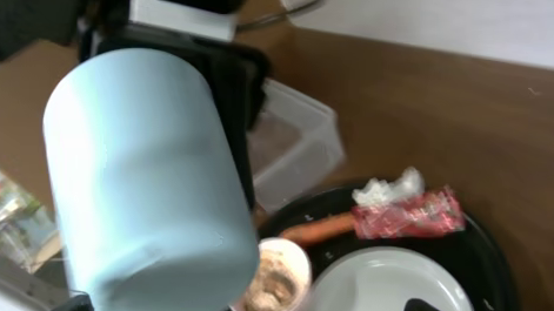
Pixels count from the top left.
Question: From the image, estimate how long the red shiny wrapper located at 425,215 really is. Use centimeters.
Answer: Roughly 13.1 centimetres

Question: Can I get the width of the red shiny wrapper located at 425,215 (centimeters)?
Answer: Roughly 4.8 centimetres

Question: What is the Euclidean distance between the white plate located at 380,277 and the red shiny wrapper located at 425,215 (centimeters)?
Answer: Roughly 9.8 centimetres

